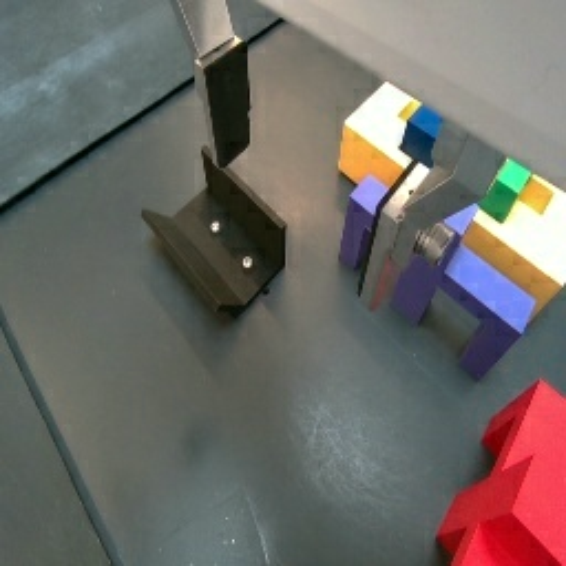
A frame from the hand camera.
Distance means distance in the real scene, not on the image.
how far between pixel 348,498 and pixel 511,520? Approx. 12 cm
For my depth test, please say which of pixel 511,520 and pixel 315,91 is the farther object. Pixel 315,91
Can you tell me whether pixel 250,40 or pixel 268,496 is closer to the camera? Pixel 268,496
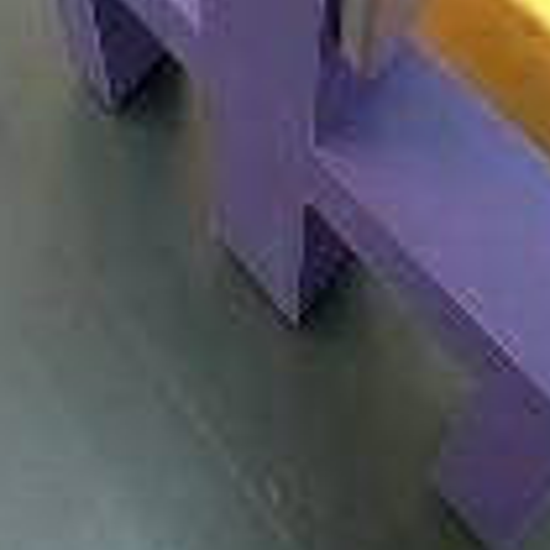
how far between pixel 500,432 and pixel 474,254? Approx. 3 cm
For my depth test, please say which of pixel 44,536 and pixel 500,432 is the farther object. Pixel 44,536
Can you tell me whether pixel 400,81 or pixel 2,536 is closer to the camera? Pixel 400,81
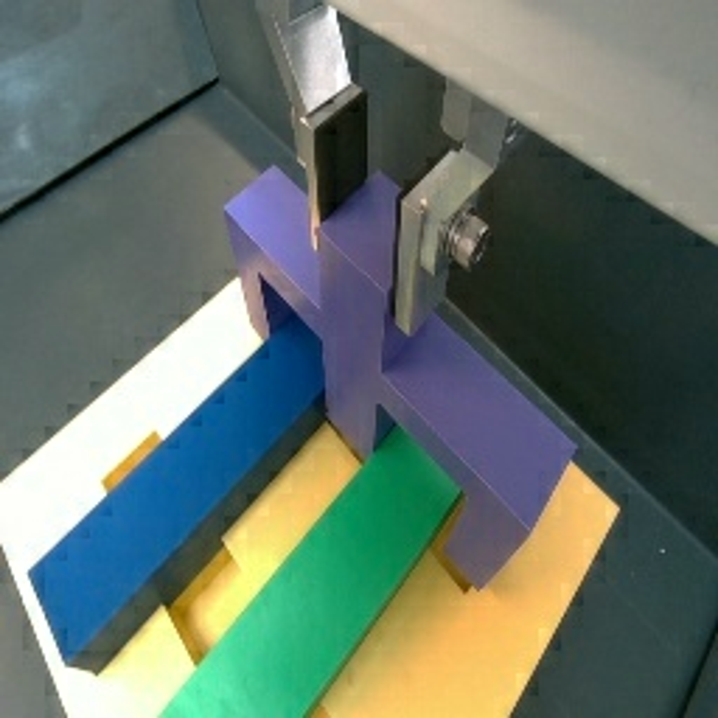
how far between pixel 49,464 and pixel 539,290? Approx. 30 cm
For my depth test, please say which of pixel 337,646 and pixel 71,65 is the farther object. Pixel 71,65
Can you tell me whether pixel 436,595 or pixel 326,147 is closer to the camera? Pixel 326,147
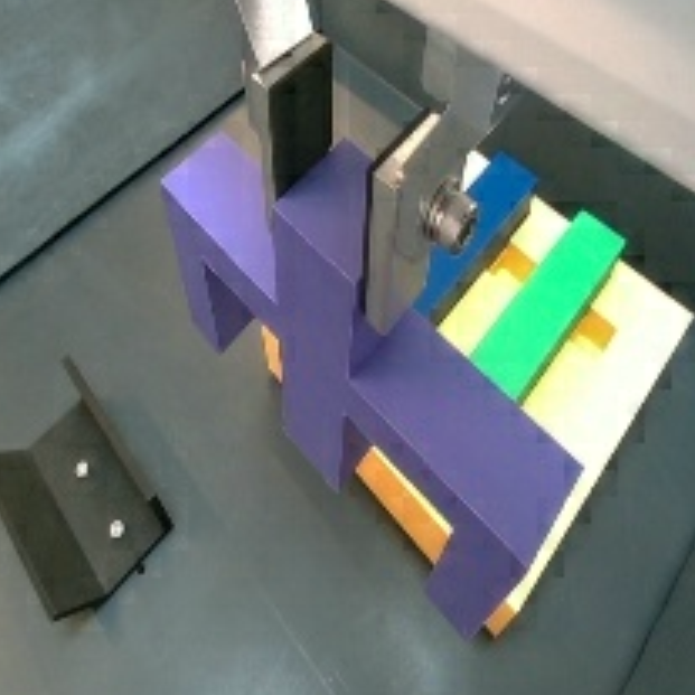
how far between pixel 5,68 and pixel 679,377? Approx. 63 cm
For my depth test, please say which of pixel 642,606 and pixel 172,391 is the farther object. Pixel 172,391
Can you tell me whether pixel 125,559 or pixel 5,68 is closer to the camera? Pixel 125,559
